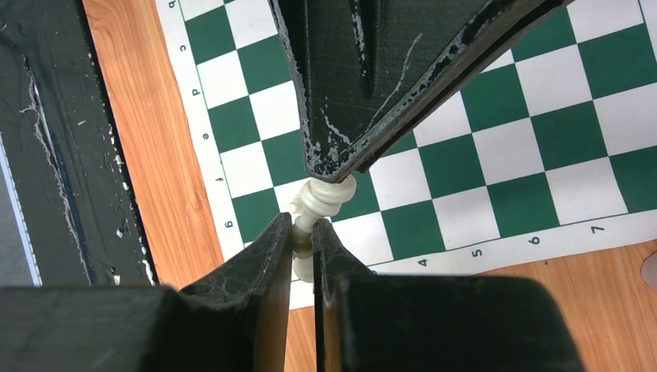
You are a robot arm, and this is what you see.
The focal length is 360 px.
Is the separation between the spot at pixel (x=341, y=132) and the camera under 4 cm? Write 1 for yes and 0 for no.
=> 0
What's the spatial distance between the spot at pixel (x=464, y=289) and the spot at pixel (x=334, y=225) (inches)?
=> Roughly 9.2 in.
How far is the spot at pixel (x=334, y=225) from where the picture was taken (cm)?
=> The spot at pixel (x=334, y=225) sits about 26.6 cm away.
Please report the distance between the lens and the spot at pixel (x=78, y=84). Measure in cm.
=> That's 30.4 cm.
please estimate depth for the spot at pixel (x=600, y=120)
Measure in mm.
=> Roughly 227 mm from the viewpoint.
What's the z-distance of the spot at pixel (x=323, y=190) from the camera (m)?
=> 0.122 m, roughly.
